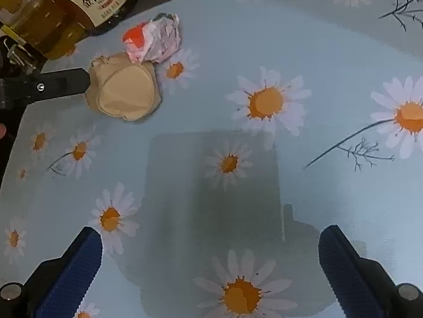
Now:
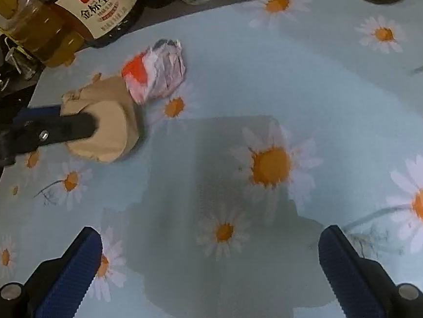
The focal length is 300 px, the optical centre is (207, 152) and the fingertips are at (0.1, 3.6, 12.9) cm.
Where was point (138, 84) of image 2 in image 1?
[135, 49]
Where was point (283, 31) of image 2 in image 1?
out of view
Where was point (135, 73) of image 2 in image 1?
[134, 39]
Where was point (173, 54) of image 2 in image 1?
[170, 26]
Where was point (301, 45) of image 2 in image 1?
[282, 7]
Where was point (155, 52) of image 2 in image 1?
[154, 23]
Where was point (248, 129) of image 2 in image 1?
[243, 76]
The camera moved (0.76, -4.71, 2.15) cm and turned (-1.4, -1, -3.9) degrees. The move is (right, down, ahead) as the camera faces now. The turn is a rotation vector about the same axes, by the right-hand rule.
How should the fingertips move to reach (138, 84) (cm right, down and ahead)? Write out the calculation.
In image 1: (135, 49)
Lens distortion: too large to triangulate
Estimated depth ≈ 22.6 cm
Right of the camera ≈ -5.5 cm
Down from the camera ≈ -5.2 cm
From the fingertips = (right, down, depth) - fingertips = (-5.5, -5.2, 22.6) - (0.1, 3.6, 12.9) = (-5.6, -8.8, 9.7) cm
Between the fingers? no
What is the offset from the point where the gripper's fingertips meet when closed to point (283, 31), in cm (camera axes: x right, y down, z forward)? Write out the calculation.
In image 1: out of view, so can't triangulate
Estimated depth ≈ 23.1 cm
Right of the camera ≈ 6.3 cm
Down from the camera ≈ -10.0 cm
From the fingertips = (right, down, depth) - fingertips = (6.3, -10.0, 23.1) - (0.1, 3.6, 12.9) = (6.2, -13.6, 10.2) cm
Between the fingers? no
